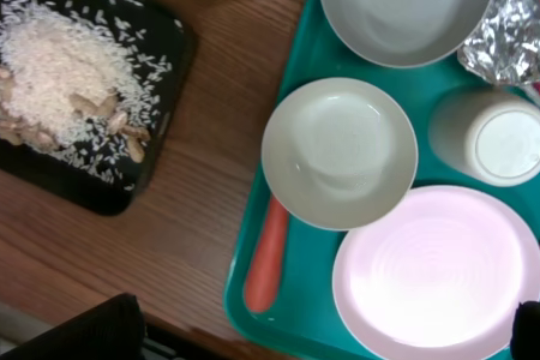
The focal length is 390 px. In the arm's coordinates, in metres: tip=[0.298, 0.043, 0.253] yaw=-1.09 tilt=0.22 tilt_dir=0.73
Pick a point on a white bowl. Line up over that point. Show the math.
White bowl: at (340, 149)
Spot straight below the gripper: (344, 149)
Offset right in the picture ≈ -0.004 m
Offset up in the picture ≈ 0.000 m
Picture right, in the arm's axes = (cos(yaw), sin(yaw)) = (cos(-1.09), sin(-1.09)) = (0.462, -0.887)
Picture up, in the arm's axes = (-sin(yaw), cos(yaw)) = (0.887, 0.462)
Move = offset right * picture right + offset up * picture up = -0.004 * (0.462, -0.887) + 0.000 * (0.887, 0.462) = (-0.002, 0.004) m
Target = tip + move = (0.298, 0.043) + (-0.002, 0.004) = (0.296, 0.047) m
Length of the move = sqrt((-0.002)^2 + 0.004^2) = 0.004 m
Lined up before the move (within 0.02 m)? 0.004 < 0.02, so yes
